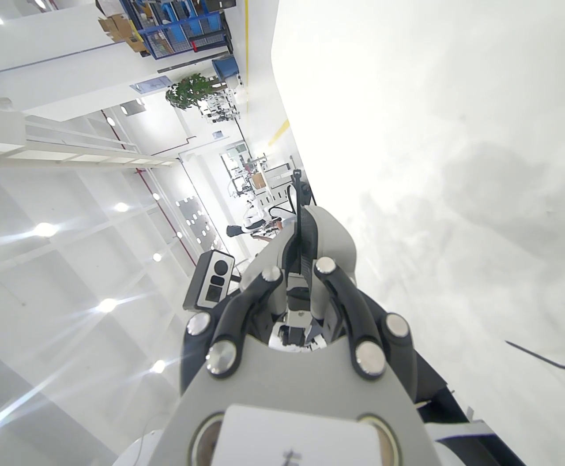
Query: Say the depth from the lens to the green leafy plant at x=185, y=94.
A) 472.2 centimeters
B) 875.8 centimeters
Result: A
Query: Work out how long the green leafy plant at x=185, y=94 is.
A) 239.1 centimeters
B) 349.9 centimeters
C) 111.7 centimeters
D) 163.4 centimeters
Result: C
